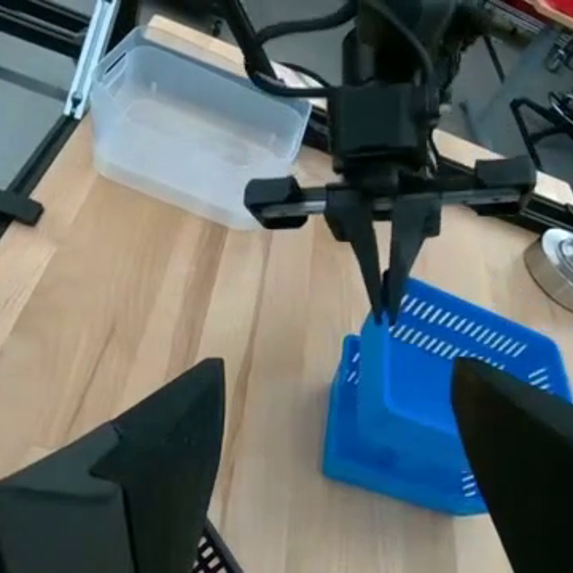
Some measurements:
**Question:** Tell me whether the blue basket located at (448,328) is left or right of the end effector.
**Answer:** Right.

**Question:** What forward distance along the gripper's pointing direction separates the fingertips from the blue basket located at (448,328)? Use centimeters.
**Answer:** 28.0 centimetres.

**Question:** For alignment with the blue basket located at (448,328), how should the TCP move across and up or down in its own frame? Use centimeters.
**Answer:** Right by 11.7 centimetres, then down by 11.9 centimetres.

